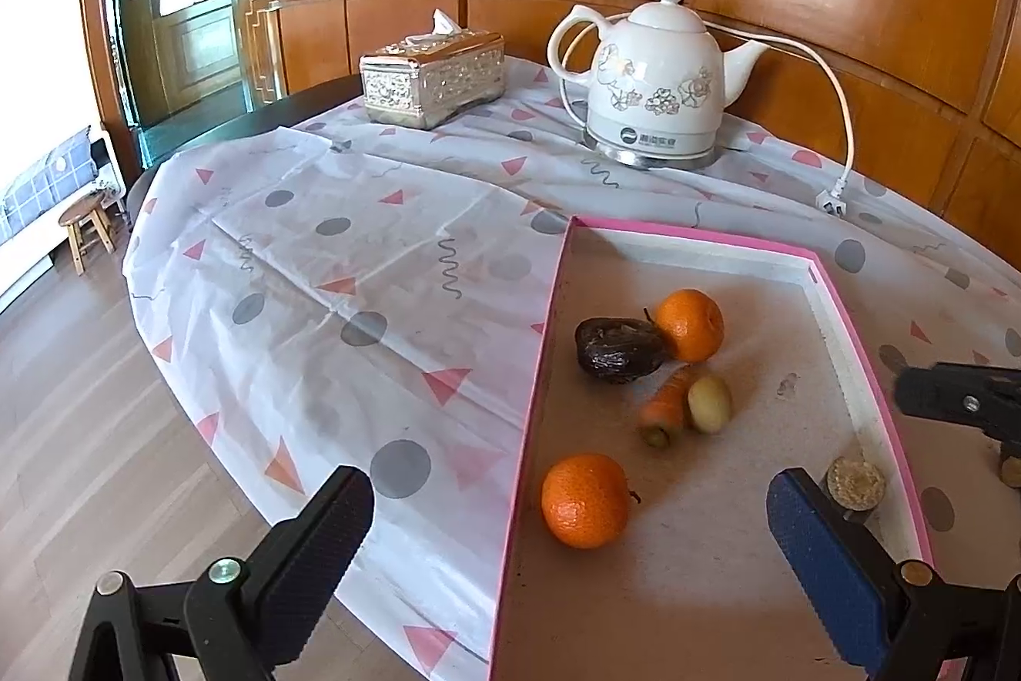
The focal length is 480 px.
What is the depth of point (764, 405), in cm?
24.9
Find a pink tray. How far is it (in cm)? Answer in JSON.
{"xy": [686, 626], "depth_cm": 16.1}
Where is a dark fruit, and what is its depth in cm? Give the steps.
Location: (617, 351)
Edges: (577, 350), (667, 350)
Span in pixels = 667 - 577 = 90 px
Actual span: about 4.6 cm
Distance = focal length * actual span / span in pixels = 480 * 4.6 / 90 = 24.5 cm
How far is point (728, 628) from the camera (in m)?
0.160
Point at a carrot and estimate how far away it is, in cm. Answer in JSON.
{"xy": [660, 417], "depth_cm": 21.7}
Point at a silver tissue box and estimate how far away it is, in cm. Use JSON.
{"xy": [416, 80], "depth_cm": 47.5}
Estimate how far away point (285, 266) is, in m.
0.312
